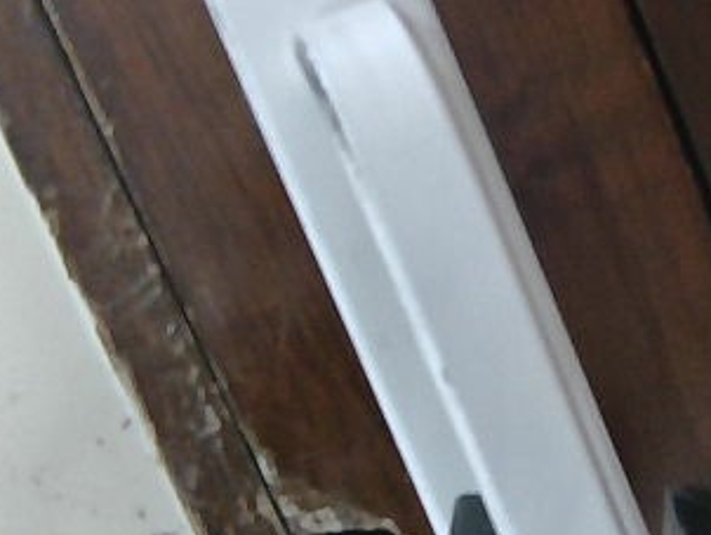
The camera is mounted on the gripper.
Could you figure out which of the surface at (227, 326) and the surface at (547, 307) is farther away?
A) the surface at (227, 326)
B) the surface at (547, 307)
A

